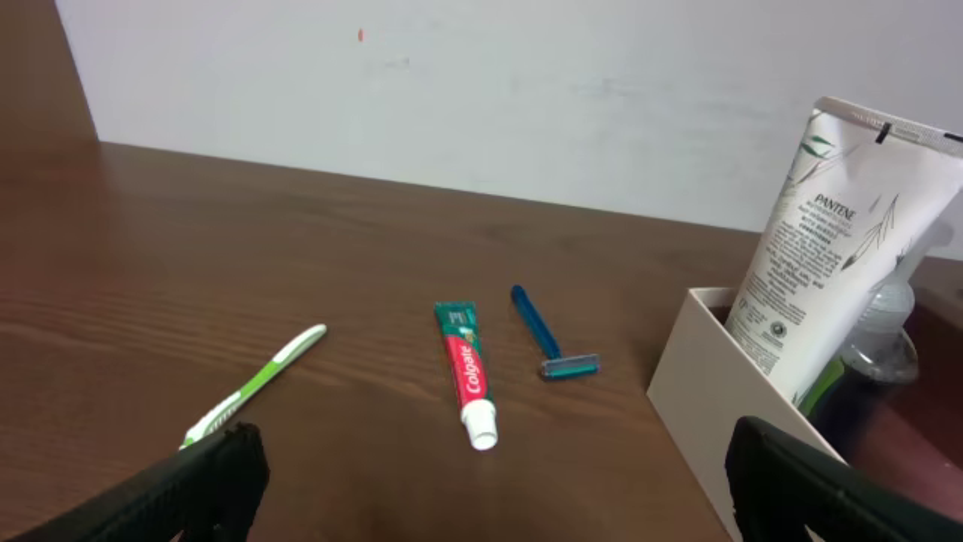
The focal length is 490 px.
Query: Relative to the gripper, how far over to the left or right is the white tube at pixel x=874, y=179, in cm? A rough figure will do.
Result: Right 17 cm.
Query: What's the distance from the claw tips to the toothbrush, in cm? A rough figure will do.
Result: 25 cm.
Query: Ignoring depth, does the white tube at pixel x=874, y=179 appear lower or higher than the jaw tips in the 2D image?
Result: Higher.
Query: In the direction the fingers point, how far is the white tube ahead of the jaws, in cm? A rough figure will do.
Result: 13 cm.
